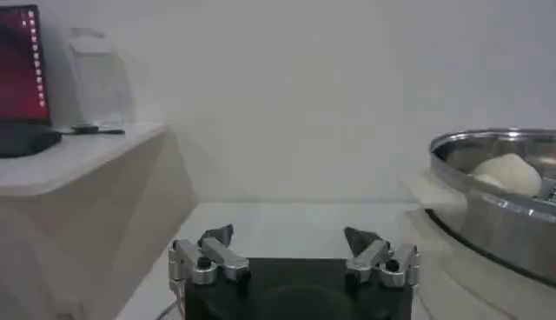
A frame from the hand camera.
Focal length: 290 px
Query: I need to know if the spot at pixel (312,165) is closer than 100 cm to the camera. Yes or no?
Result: yes
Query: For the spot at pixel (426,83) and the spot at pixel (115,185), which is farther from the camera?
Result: the spot at pixel (115,185)
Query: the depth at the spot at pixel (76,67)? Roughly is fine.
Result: 61 cm
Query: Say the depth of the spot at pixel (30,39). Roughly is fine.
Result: 62 cm
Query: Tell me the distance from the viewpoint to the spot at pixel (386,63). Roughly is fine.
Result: 59 cm
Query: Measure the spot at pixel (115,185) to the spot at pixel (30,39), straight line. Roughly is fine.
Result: 37 cm
